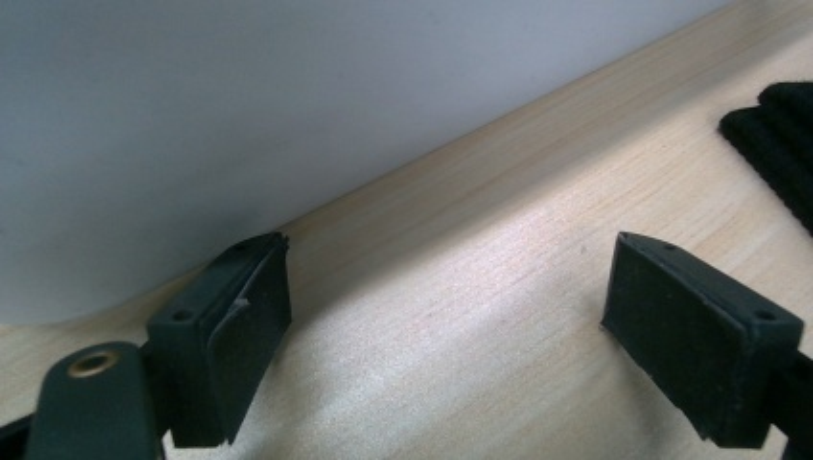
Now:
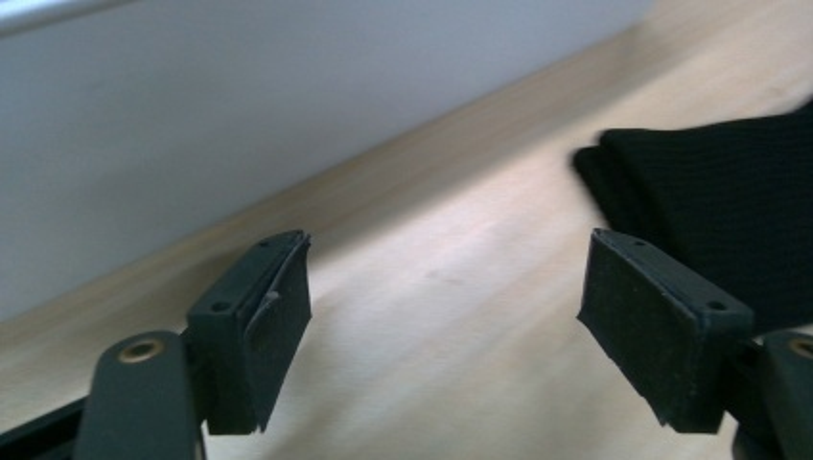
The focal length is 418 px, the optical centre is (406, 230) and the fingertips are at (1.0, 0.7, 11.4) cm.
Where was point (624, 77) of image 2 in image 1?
[766, 37]
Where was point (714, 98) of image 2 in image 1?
out of view
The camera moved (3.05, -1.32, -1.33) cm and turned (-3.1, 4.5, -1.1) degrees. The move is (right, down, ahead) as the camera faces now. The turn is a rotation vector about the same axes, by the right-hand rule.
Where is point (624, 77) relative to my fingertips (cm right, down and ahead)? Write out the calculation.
In image 1: (766, 37)
Lens distortion: small
With the camera's turn undone = (766, 37) rotated by (3.1, -4.5, 1.1) degrees = (724, 28)
Disparity in x = 724 - 624 = 100 px
Pixels from centre = 724 - 406 = 318 px
Depth = (focal length · move right - pixels from centre · move ahead) / disparity = (418 · 3.05 - 318 · (-1.33)) / 100 = (1274.9 - (-422.94)) / 100 = 1697.84 / 100 = 17.0 cm
Right of the camera = (x - centre x) · depth / focal length = (624 - 406) · 17.0 / 418 = 8.9 cm
Down from the camera = (y - centre y) · depth / focal length = (77 - 230) · 17.0 / 418 = -6.2 cm
From the fingertips = (right, down, depth) - fingertips = (8.9, -6.2, 17.0) - (1.0, 0.7, 11.4) = (7.9, -6.9, 5.6) cm
Would the fingertips close on that exact spot? no
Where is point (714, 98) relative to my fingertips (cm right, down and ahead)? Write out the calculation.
In image 1: out of view, so can't triangulate
Estimated depth ≈ 17.2 cm
Right of the camera = (x - centre x) · depth / focal length = (714 - 406) · 17.2 / 418 = 12.7 cm
Down from the camera = (y - centre y) · depth / focal length = (98 - 230) · 17.2 / 418 = -5.4 cm
From the fingertips = (right, down, depth) - fingertips = (12.7, -5.4, 17.2) - (1.0, 0.7, 11.4) = (11.7, -6.1, 5.8) cm
Would the fingertips close on that exact spot? no
